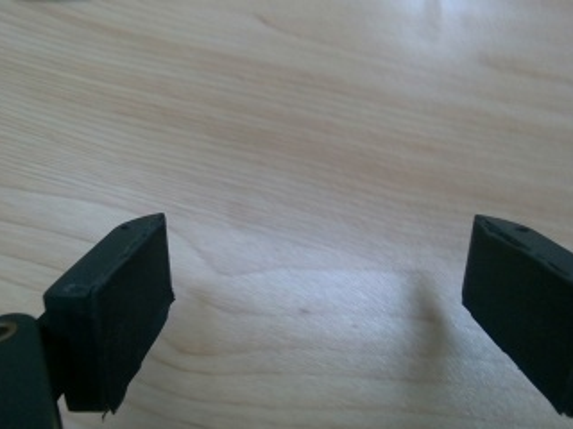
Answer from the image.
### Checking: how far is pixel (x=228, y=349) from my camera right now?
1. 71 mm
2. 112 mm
2

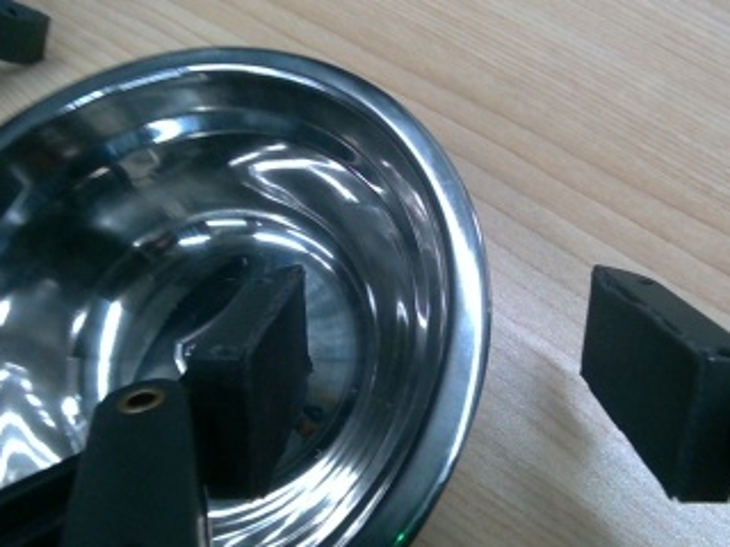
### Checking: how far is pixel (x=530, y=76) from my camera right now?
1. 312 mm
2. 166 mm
2

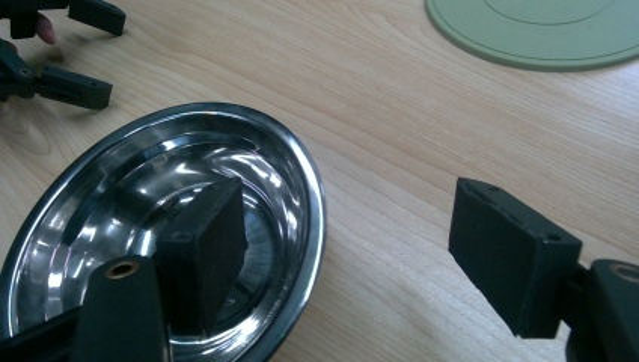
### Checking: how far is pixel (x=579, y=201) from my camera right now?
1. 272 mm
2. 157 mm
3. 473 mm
2

